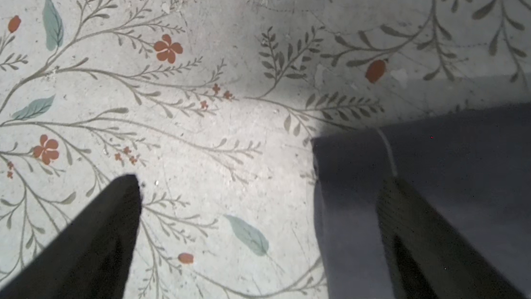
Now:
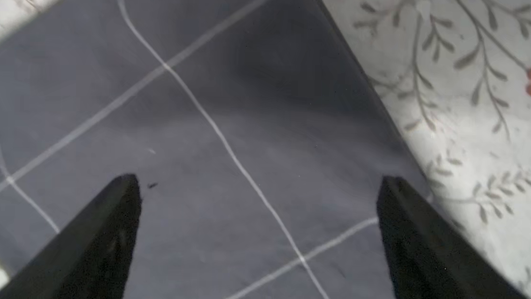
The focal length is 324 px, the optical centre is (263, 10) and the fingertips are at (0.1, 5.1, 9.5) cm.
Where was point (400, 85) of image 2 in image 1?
[419, 35]
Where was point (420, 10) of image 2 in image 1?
out of view
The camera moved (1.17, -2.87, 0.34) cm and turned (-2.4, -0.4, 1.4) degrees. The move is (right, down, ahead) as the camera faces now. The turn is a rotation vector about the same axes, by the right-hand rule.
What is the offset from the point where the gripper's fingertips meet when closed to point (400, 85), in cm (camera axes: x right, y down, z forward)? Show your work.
In image 1: (419, 35)
Lens distortion: small
Corrected for the turn = (419, 35) rotated by (2.4, 0.4, -1.4) degrees = (422, 18)
Disparity in y = 18 - 85 = -67 px
Pixels from centre = 18 - 10 = 8 px
Depth = (focal length * move down - pixels from centre * move ahead) / disparity = (324 * (-2.87) - 8 * 0.34) / (-67) = (-929.88 - 2.72) / (-67) = -932.6 / (-67) = 13.9 cm
Right of the camera ≈ 5.9 cm
Down from the camera ≈ 3.0 cm
From the fingertips = (right, down, depth) - fingertips = (5.9, 3.0, 13.9) - (0.1, 5.1, 9.5) = (5.8, -2.1, 4.4) cm
Between the fingers? no
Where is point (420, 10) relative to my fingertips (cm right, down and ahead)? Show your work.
In image 1: out of view, so can't triangulate
Depth ≈ 14.2 cm
Right of the camera = (x - centre x) * depth / focal length = (420 - 263) * 14.2 / 324 = 6.9 cm
Down from the camera = (y - centre y) * depth / focal length = (10 - 10) * 14.2 / 324 = 0.0 cm
From the fingertips = (right, down, depth) - fingertips = (6.9, 0.0, 14.2) - (0.1, 5.1, 9.5) = (6.8, -5.1, 4.7) cm
Between the fingers? no
